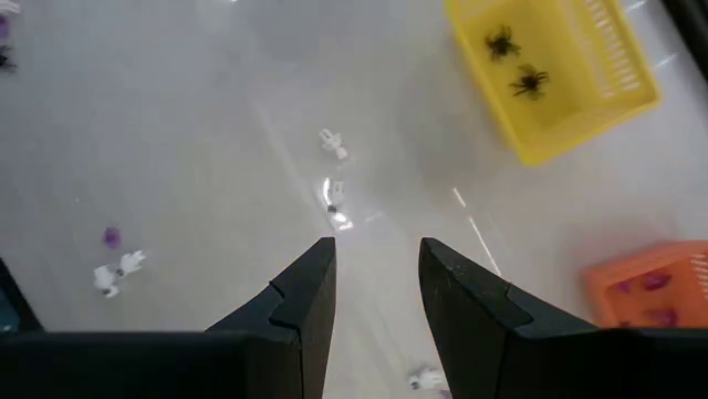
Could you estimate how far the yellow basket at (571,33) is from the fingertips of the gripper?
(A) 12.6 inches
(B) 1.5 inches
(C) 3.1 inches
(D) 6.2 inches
A
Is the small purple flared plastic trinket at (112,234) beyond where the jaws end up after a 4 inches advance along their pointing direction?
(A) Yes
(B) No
A
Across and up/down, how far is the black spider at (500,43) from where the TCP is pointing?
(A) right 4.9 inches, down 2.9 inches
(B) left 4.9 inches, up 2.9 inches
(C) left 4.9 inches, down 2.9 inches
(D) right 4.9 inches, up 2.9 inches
D
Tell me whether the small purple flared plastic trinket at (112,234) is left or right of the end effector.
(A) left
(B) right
A
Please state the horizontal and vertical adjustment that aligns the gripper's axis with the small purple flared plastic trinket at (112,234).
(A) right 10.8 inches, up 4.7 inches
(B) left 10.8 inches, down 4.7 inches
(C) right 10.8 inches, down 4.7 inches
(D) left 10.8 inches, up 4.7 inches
B
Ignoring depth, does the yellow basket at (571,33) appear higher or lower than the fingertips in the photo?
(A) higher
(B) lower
A
